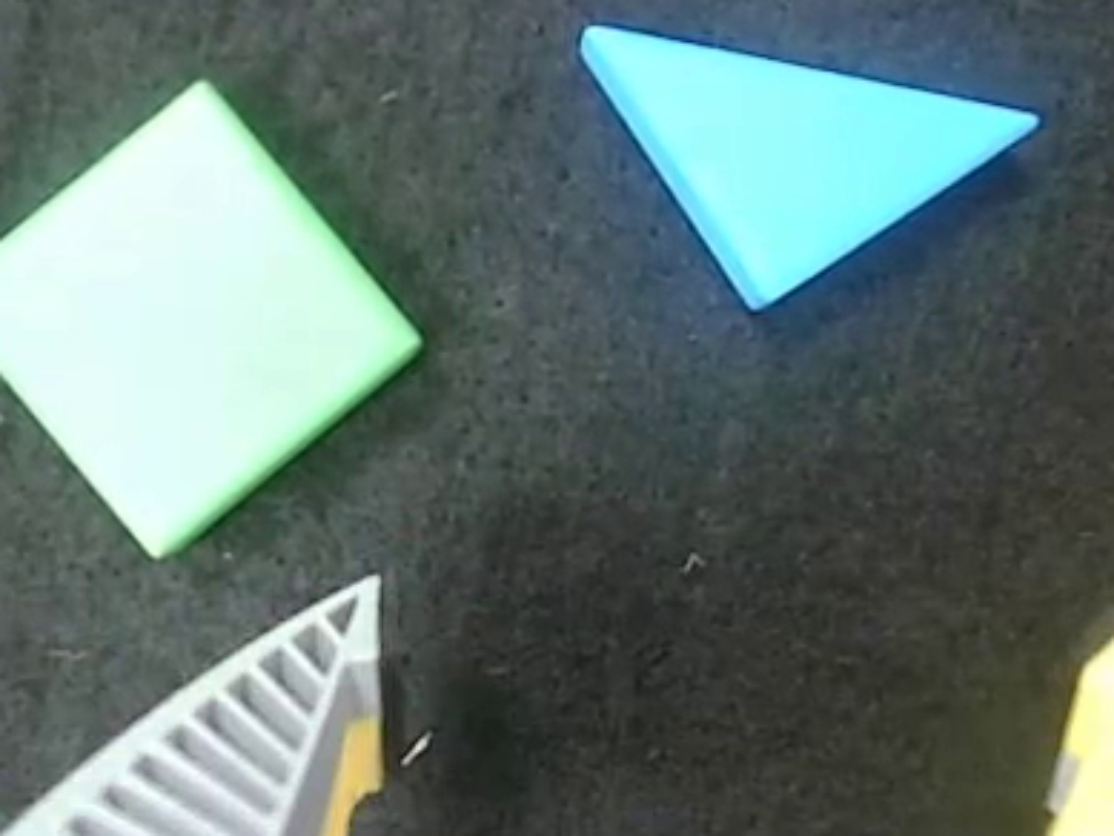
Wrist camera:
[request] how wide the green square located at <181, 313> is? Round it. Spell it out.
[reply] three centimetres
